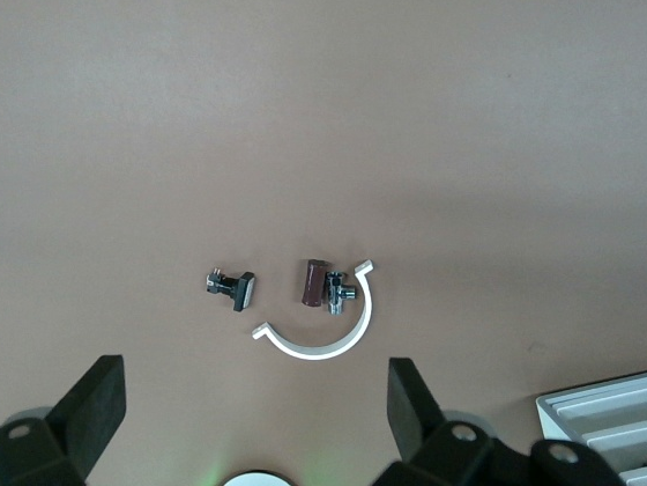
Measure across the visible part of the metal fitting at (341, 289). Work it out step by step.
True size ≈ 5.1 cm
Edge pixels: (340, 271), (343, 307)
Size in the image = √((343 − 340)² + (307 − 271)²) = 36 px
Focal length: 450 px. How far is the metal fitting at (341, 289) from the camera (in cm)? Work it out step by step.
Distance = focal length × true size / size in the image = 450 × 5.1 / 36 = 63.8 cm
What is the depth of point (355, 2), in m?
0.572
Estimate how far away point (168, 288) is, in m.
0.657
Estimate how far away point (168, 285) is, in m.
0.656
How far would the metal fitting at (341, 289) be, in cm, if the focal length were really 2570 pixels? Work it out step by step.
Distance = focal length × true size / size in the image = 2570 × 5.1 / 36 = 364.1 cm
